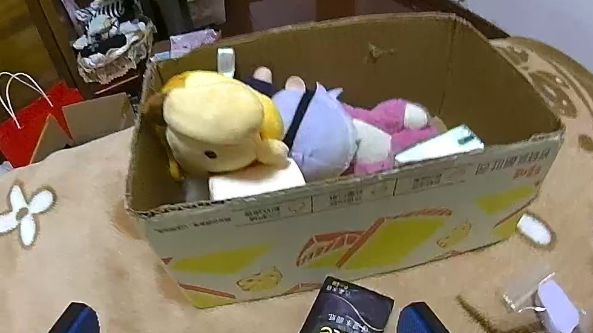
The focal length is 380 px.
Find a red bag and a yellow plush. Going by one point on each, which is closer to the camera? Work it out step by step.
Red bag: at (16, 138), depth ≈ 70.2 cm
Yellow plush: at (221, 127), depth ≈ 16.8 cm
Depths: 16.8 < 70.2
Closer: yellow plush
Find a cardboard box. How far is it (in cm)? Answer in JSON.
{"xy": [356, 228], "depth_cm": 18.7}
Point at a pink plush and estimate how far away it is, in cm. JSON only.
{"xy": [396, 124], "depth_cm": 24.1}
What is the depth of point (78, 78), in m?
1.131
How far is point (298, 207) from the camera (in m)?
0.165
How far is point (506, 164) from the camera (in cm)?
16.0
